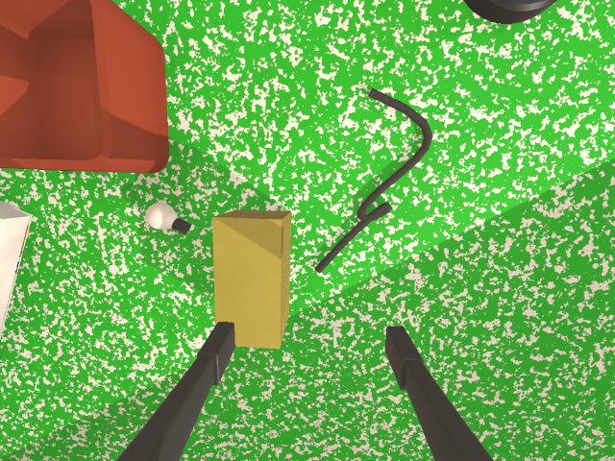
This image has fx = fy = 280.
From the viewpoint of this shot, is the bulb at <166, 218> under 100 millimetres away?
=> No.
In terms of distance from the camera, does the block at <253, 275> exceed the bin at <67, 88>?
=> No.
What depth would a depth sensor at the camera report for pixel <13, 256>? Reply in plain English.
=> I'd estimate 278 millimetres.
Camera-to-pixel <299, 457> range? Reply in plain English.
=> That's 303 millimetres.
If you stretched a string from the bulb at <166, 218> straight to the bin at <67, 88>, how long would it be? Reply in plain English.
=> About 146 millimetres apart.
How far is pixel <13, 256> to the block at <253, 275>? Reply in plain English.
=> They're about 257 millimetres apart.
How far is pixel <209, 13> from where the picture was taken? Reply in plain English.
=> The depth is 236 millimetres.
